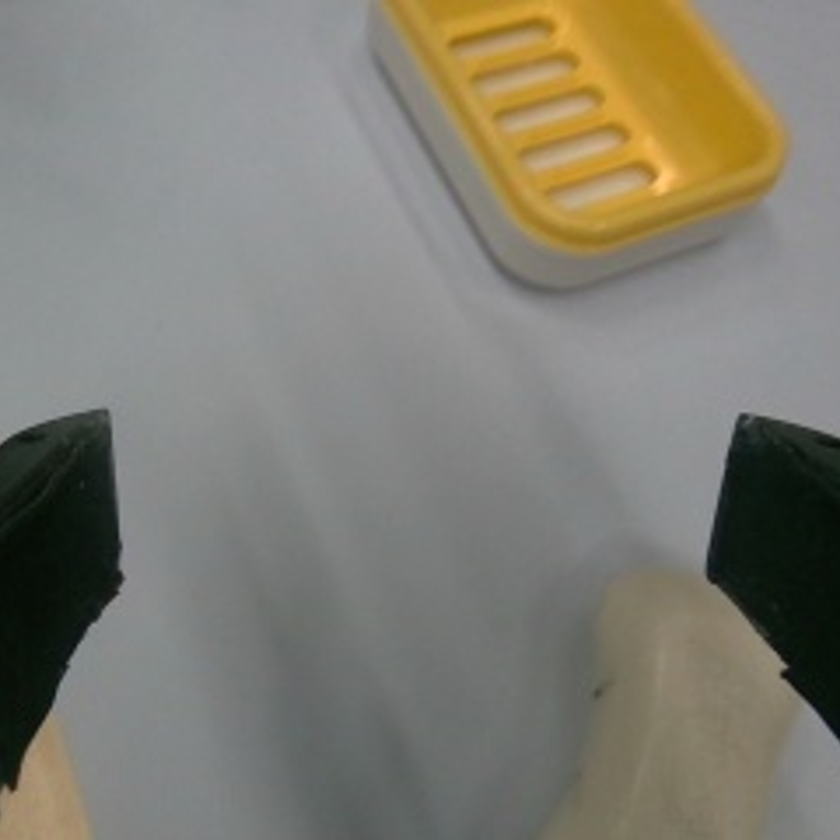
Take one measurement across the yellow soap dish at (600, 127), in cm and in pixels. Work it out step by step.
Real size ≈ 10.6 cm
Edge pixels: (428, 143), (785, 143)
Size in pixels = 785 − 428 = 357 px
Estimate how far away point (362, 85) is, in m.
0.267
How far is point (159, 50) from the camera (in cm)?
26.4
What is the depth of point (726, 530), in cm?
9.1
